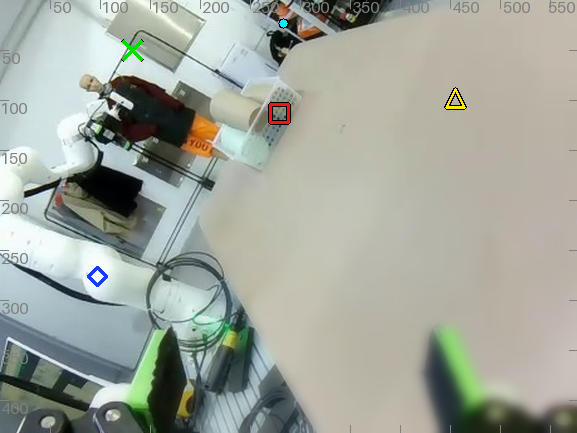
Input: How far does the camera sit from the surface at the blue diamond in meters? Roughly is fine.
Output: 1.0
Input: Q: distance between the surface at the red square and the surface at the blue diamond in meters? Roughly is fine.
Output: 0.6
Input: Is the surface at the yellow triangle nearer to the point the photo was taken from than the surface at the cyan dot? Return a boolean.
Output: true
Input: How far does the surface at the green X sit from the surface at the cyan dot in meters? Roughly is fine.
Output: 1.5
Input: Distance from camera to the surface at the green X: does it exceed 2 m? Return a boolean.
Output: true
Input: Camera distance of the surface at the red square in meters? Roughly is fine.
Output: 1.0
